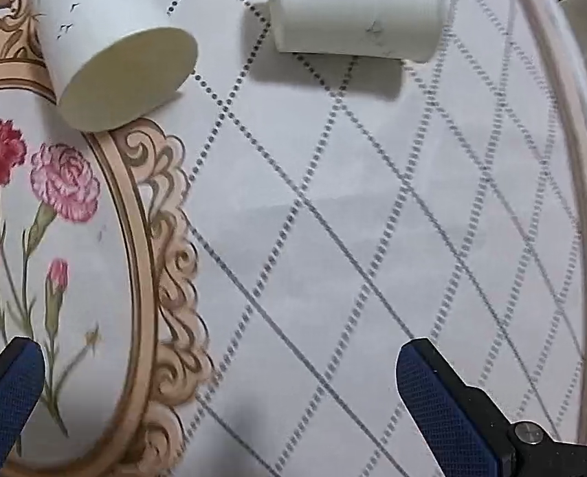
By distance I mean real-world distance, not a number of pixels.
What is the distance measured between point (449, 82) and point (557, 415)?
0.942 feet

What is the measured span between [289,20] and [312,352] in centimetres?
18.2

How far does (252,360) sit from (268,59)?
0.579 ft

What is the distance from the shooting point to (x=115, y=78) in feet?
0.556

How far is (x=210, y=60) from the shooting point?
0.231 metres

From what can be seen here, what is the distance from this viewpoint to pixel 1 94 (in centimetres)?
19.7

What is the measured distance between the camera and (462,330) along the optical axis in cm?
26.6

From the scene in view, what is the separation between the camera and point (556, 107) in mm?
303

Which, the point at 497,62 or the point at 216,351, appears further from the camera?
the point at 497,62

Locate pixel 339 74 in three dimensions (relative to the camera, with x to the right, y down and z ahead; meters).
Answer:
(0.031, -0.101, 0.251)

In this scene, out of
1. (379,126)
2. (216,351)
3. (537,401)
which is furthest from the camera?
(537,401)

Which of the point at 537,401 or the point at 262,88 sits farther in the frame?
the point at 537,401

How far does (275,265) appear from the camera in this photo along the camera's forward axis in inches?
9.25

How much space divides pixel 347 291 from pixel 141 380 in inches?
5.01

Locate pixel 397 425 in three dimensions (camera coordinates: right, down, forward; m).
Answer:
(0.071, 0.120, 0.251)

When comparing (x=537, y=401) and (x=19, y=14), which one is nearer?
(x=19, y=14)

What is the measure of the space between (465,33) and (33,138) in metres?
0.311

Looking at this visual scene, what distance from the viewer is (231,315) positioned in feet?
0.747

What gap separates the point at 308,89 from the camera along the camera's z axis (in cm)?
24.5

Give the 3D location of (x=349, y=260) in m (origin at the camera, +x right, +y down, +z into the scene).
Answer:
(0.033, 0.013, 0.246)

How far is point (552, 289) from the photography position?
291 millimetres

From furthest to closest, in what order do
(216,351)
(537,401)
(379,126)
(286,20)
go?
(537,401) → (379,126) → (216,351) → (286,20)

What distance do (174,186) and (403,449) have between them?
0.222 m
